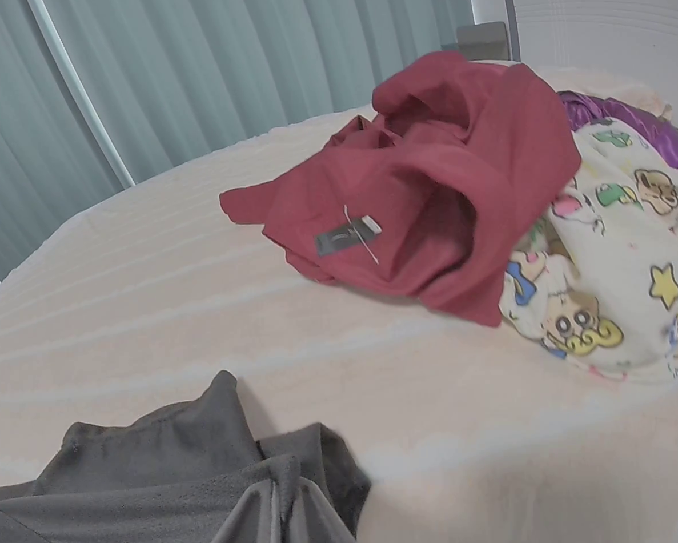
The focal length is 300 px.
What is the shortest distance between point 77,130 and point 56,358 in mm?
1616

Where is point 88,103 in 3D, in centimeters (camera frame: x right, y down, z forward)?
(-116.8, -91.9, 107.6)

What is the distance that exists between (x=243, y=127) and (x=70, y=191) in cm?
108.4

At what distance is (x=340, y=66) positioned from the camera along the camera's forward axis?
1.25 m

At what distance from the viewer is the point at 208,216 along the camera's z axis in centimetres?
43.1

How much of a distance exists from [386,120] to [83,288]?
18.65 inches

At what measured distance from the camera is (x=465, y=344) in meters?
0.16

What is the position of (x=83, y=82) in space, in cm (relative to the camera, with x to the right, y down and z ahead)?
(-116.3, -101.4, 101.8)

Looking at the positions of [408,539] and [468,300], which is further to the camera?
[468,300]

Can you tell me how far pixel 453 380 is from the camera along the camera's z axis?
146 mm

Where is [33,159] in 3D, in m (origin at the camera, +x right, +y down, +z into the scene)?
(-1.673, -0.764, 1.126)

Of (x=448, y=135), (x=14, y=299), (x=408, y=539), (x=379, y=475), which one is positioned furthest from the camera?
(x=14, y=299)

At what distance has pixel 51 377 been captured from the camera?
197mm

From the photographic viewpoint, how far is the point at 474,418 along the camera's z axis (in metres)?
0.13

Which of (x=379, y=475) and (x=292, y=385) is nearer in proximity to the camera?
(x=379, y=475)

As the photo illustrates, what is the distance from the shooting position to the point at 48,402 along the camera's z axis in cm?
17.0

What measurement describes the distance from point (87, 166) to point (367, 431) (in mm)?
1870

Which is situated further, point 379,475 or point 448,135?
point 448,135

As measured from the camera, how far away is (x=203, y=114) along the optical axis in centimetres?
124.2

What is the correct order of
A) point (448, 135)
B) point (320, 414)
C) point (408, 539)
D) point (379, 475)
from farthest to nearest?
point (448, 135) > point (320, 414) > point (379, 475) > point (408, 539)

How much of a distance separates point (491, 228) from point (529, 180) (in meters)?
0.06

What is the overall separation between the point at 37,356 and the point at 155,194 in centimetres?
60.5

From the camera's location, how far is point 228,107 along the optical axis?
125.2 centimetres
